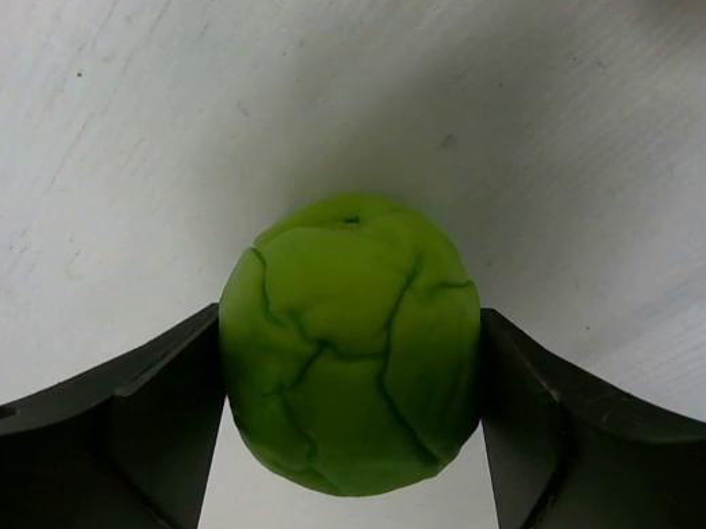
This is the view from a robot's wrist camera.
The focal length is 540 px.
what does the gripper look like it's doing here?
It seems to be grasping a round green item, either to pick it up or set it down.
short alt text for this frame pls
Green cabbage-like ball between dark gripper fingers
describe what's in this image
A round green object with a creased, leafy-looking surface sits between two dark gripper fingers over a scuffed whitish surface.
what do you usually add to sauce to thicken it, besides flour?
Cornstarch
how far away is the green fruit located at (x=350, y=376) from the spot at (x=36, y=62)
0.115m
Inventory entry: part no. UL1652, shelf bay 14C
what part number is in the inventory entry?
UL1652
